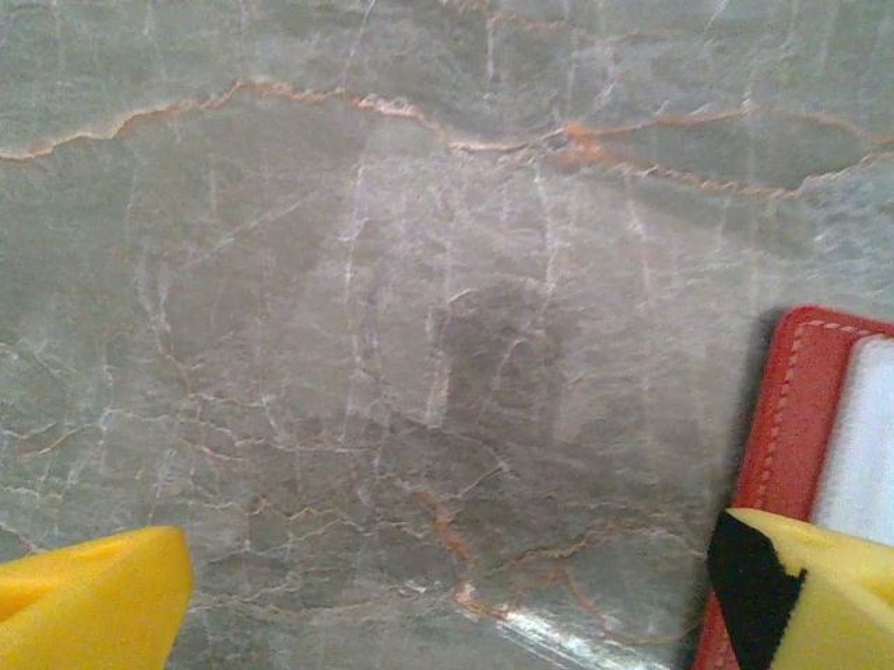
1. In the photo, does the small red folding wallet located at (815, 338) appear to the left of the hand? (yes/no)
no
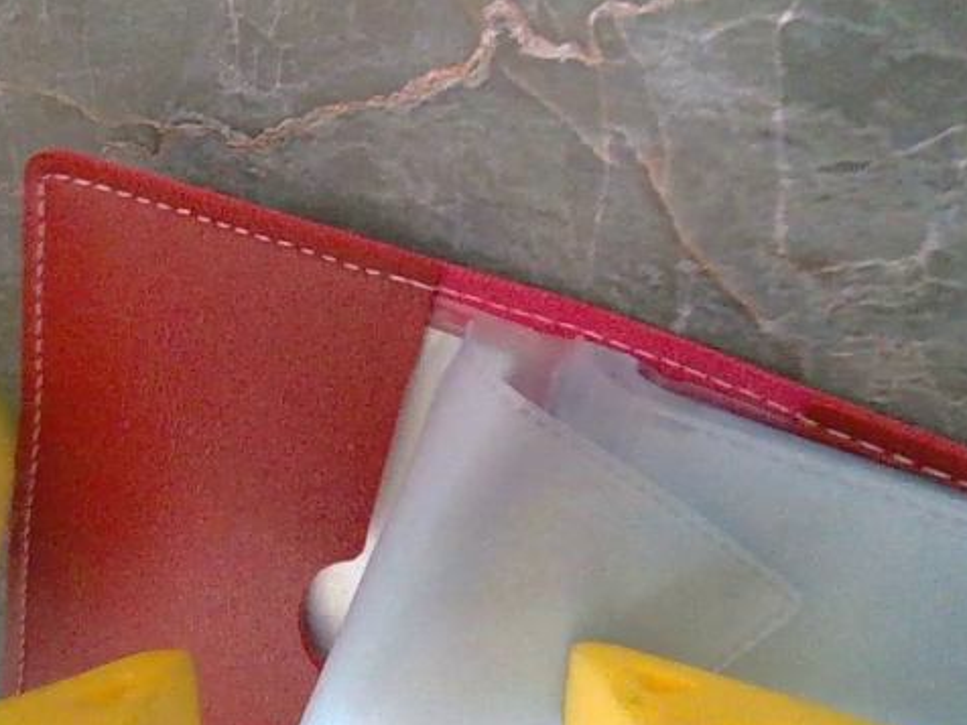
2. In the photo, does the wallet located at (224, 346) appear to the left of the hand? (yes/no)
yes
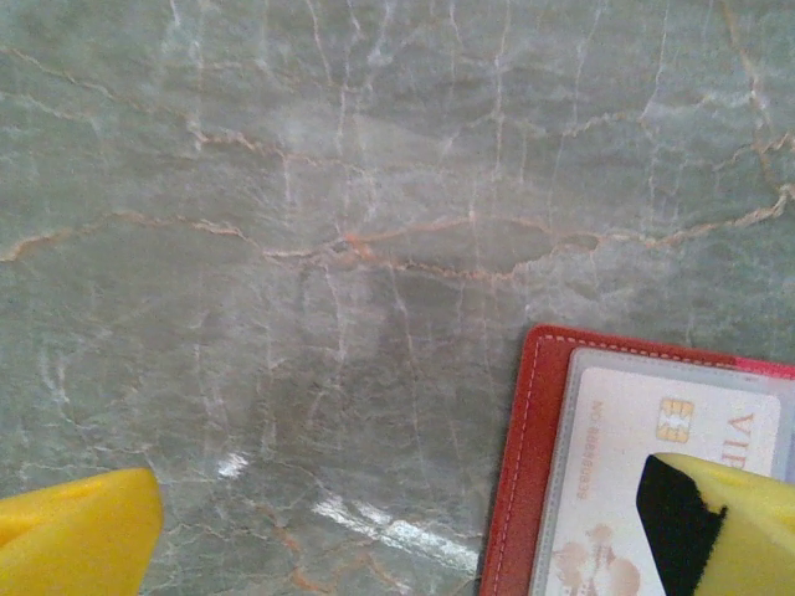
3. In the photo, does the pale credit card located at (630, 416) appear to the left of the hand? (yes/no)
no
